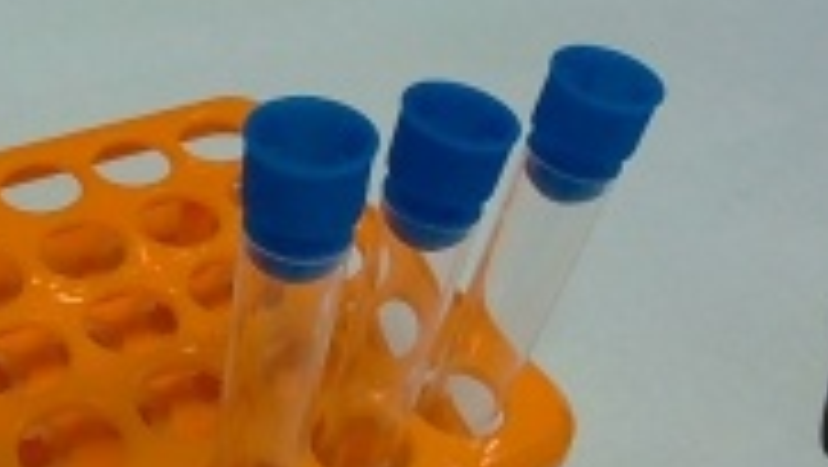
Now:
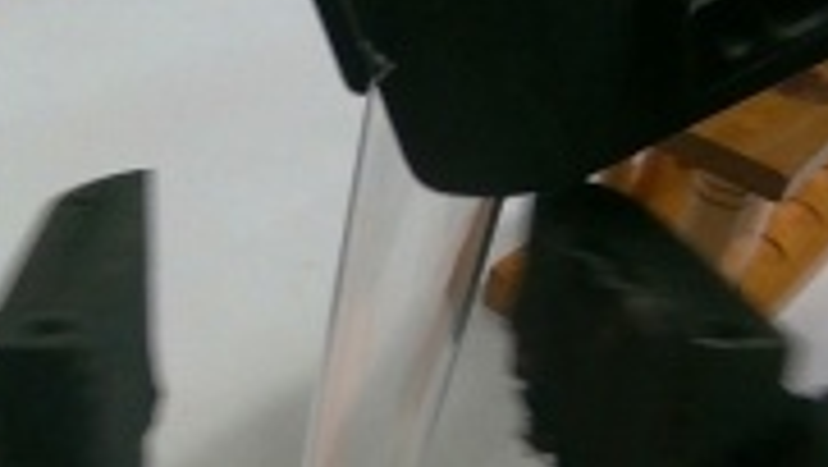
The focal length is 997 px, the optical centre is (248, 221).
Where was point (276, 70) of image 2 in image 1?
[684, 16]
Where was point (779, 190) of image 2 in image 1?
out of view
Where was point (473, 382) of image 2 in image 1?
out of view
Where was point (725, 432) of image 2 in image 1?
on the gripper
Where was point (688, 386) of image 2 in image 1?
on the gripper
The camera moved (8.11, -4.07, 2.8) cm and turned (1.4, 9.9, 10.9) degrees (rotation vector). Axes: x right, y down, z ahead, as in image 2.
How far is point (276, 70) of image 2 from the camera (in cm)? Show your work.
Same point in image 1: (684, 16)
Lens distortion: small
With the camera's turn undone = (684, 16) rotated by (-1.4, -9.9, -10.9) degrees = (450, -7)
Shift in x = 450 - 276 = 174 px
Pixels from centre = 450 - 248 = 202 px
Depth = (focal length * move right - pixels from centre * move ahead) / shift = (997 * 8.11 - 202 * 2.8) / 174 = (8085.67 - 565.6) / 174 = 7520.07 / 174 = 43.2 cm
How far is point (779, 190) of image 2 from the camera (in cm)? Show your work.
Same point in image 1: out of view, so can't triangulate
Depth ~ 22.9 cm
